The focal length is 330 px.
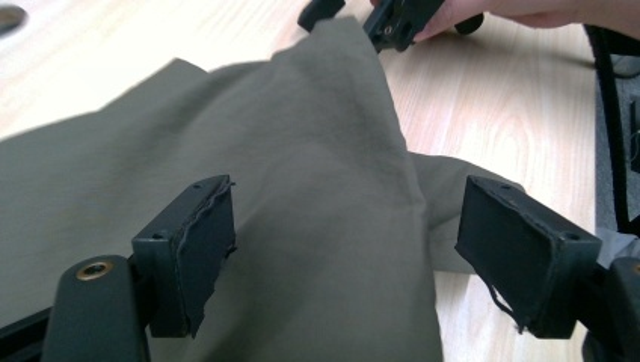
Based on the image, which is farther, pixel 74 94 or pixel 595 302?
pixel 74 94

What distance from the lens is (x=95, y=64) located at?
0.933 ft

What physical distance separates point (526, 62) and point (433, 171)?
0.17m

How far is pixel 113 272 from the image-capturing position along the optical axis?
6.3cm

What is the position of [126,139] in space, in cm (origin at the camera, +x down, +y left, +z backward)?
(-3.0, 13.8, -23.1)

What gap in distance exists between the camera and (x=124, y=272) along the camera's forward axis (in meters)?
0.06

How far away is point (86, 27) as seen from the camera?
30.6 cm

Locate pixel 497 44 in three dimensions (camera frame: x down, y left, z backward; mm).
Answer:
(-134, -173, -318)

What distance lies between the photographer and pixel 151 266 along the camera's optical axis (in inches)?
2.71

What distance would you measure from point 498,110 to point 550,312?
0.24 metres

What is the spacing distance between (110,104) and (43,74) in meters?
0.08

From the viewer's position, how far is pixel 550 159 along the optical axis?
25.2 centimetres

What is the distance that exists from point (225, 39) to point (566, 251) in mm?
313

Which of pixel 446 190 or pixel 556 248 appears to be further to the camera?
pixel 446 190

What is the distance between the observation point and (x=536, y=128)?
26.6 centimetres

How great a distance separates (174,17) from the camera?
0.32m

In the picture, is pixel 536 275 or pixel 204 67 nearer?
pixel 536 275
